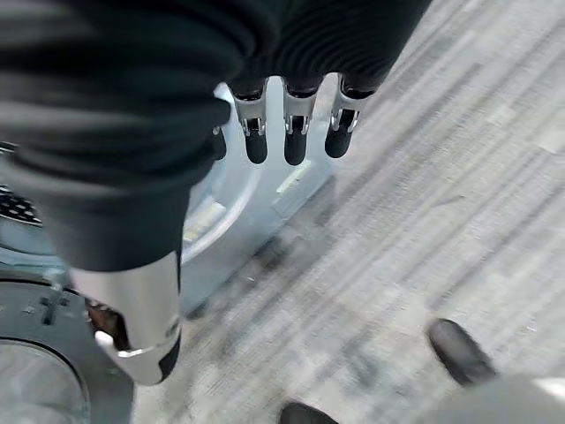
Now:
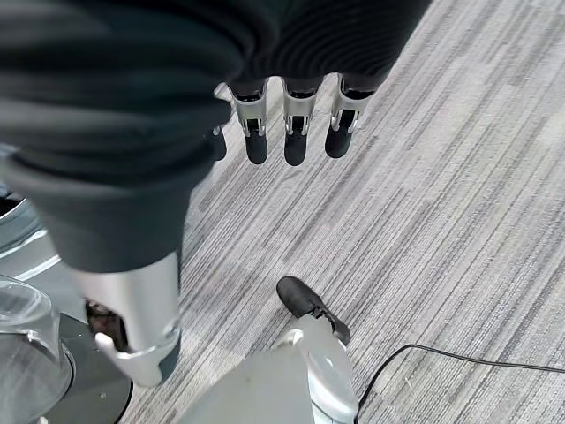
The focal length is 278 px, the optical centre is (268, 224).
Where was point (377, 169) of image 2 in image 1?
out of view
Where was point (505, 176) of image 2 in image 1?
out of view
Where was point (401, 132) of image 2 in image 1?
out of view
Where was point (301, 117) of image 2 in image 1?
on the gripper
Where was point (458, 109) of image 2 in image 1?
out of view
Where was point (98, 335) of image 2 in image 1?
on the gripper
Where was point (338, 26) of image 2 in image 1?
on the gripper
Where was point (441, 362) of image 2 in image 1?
out of view
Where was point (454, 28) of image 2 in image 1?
out of view
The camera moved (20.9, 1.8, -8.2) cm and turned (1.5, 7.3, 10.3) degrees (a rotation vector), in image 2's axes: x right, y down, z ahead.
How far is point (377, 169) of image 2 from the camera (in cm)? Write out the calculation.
In image 1: out of view, so can't triangulate
Depth by eye ≈ 63.8 cm
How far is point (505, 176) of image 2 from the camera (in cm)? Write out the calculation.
In image 1: out of view, so can't triangulate
Depth by eye ≈ 56.9 cm
